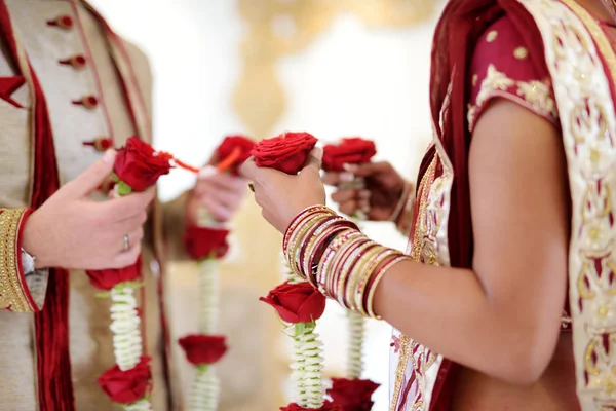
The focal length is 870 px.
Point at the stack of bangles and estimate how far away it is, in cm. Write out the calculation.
Pixel: (338, 258)
Opposite edges: (292, 222), (380, 319)
Size in pixels = sqrt((380 - 292)**2 + (319 - 222)**2) = 131 px
Actual size ~ 11.6 cm
Depth = focal length * actual size / size in pixels = 870 * 11.6 / 131 = 77.0 cm
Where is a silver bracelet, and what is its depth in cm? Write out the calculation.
Pixel: (401, 201)
Opposite edges: (392, 221), (410, 183)
Size in pixels = sqrt((410 - 392)**2 + (221 - 183)**2) = 42 px
Actual size ~ 5.3 cm
Depth = focal length * actual size / size in pixels = 870 * 5.3 / 42 = 109.8 cm
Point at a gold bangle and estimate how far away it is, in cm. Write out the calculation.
Pixel: (358, 273)
Opposite edges: (345, 304), (374, 243)
Size in pixels = sqrt((374 - 345)**2 + (304 - 243)**2) = 68 px
Actual size ~ 5.9 cm
Depth = focal length * actual size / size in pixels = 870 * 5.9 / 68 = 75.5 cm
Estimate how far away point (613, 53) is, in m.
0.745
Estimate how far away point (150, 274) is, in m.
1.143
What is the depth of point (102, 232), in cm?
94.6
